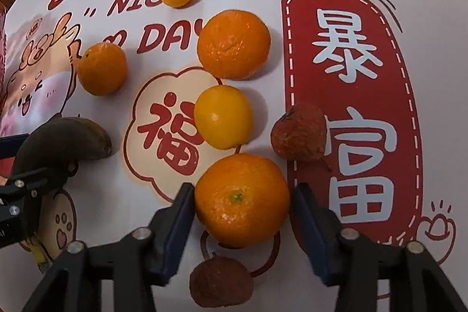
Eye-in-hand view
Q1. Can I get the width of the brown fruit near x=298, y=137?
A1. 2.8cm

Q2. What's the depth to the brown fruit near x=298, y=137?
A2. 11.1cm

